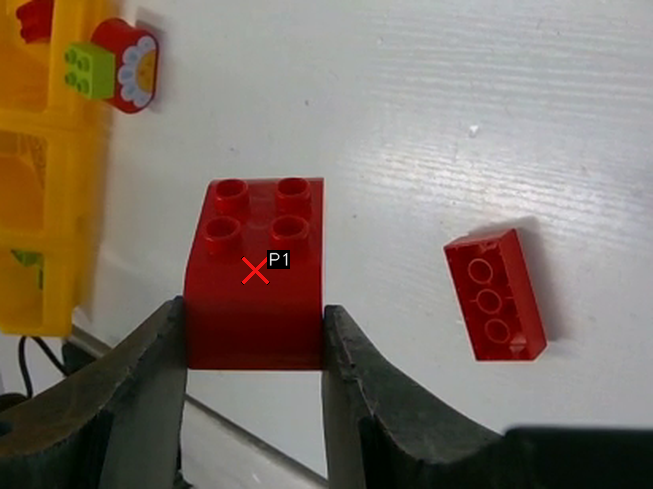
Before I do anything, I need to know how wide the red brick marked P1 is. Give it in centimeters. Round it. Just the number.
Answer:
3
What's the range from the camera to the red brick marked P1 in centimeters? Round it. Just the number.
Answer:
14
